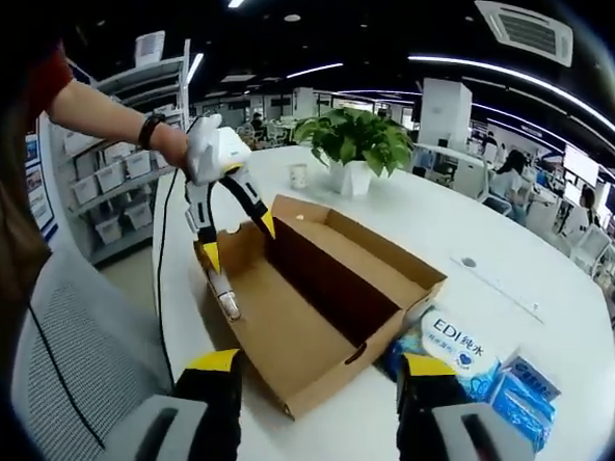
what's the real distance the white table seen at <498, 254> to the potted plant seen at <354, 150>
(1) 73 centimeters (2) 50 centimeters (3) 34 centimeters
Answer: 2
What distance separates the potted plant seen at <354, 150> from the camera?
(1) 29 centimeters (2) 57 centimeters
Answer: 2
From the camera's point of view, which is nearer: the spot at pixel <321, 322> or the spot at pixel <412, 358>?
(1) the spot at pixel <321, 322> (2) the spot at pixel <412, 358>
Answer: 2
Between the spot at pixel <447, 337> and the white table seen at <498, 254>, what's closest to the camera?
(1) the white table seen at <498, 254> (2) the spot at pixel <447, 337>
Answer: 2
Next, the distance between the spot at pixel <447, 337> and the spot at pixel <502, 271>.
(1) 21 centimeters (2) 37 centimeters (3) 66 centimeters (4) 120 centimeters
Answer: 2
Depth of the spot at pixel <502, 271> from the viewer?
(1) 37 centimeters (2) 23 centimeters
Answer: 1
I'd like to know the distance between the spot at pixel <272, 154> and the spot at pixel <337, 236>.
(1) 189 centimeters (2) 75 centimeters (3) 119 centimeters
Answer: 3
